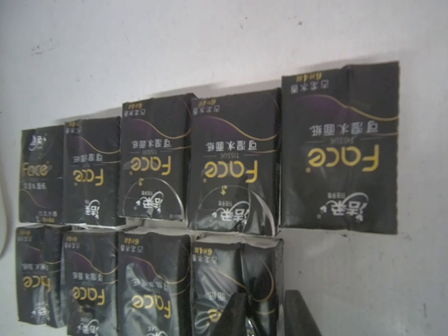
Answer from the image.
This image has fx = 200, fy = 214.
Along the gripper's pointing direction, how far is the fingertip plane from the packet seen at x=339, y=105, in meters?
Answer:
0.017 m or so.
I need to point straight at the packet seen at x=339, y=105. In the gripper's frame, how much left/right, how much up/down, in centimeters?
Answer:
It's 2.9 cm right and 7.9 cm up.
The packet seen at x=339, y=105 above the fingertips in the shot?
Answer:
Yes.
